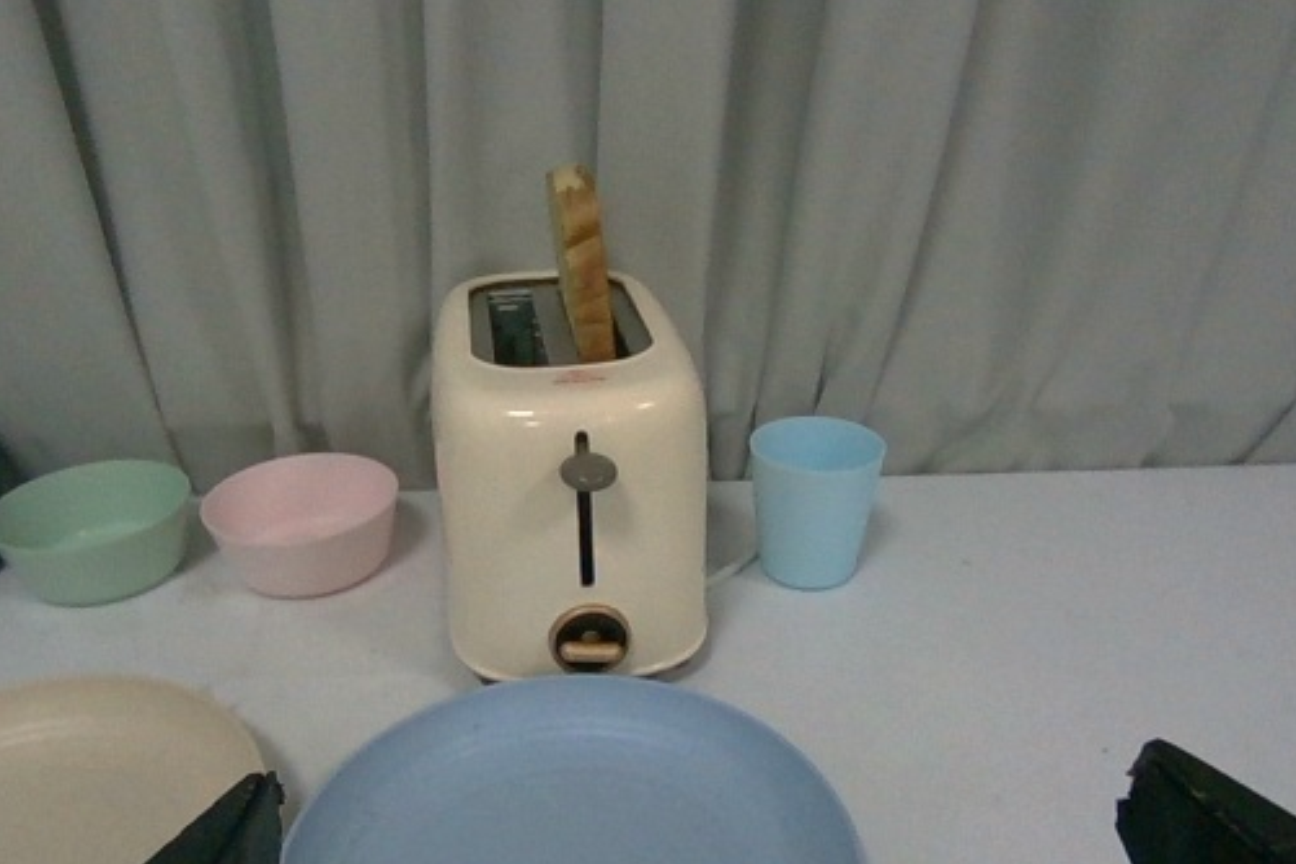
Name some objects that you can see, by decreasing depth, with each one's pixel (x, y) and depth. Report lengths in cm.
1. pink bowl: [311, 523]; 68.7 cm
2. light blue cup: [816, 479]; 56.7 cm
3. bread slice: [572, 195]; 49.1 cm
4. cream toaster: [572, 492]; 46.5 cm

